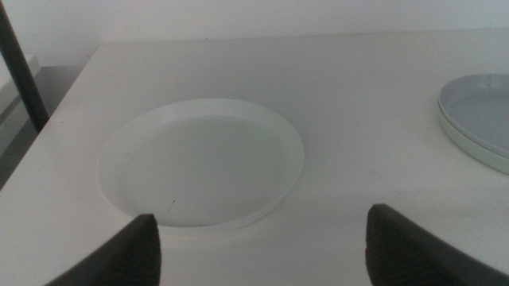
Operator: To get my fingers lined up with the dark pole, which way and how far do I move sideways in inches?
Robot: Left: 9.7 inches
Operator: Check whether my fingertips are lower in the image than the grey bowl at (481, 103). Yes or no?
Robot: Yes
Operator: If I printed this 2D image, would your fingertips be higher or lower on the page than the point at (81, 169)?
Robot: Lower
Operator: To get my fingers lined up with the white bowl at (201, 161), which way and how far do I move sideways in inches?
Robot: Left: 2.2 inches
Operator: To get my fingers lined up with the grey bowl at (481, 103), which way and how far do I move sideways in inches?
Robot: Right: 10.4 inches
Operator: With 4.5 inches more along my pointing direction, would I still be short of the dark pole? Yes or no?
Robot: Yes
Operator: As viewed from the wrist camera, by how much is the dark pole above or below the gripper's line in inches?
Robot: Up: 0.5 inches
